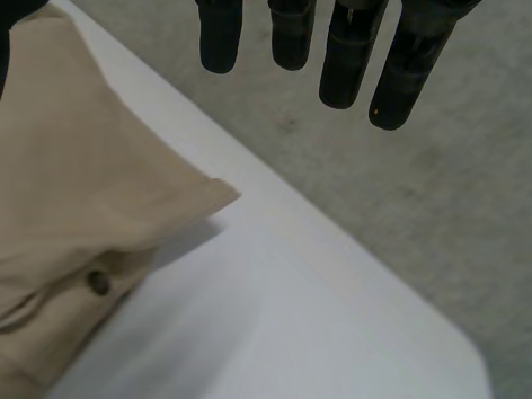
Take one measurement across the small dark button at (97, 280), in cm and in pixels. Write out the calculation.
Physical size ≈ 2.0 cm
Edge pixels: (92, 270), (104, 294)
Apparent size = √((104 − 92)² + (294 − 270)²) = 27 px
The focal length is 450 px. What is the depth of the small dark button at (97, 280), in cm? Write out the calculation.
Distance = focal length × physical size ÷ apparent size = 450 × 2.0 ÷ 27 = 33.3 cm
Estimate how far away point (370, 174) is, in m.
0.661
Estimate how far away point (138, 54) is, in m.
0.764
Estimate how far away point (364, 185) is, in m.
0.670
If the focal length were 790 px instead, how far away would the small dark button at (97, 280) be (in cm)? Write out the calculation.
Distance = focal length × physical size ÷ apparent size = 790 × 2.0 ÷ 27 = 58.5 cm
